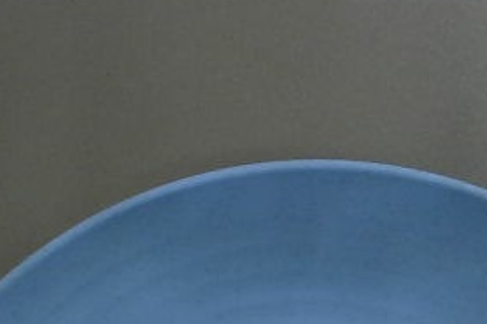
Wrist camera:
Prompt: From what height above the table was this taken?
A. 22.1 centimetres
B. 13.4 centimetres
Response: A. 22.1 centimetres

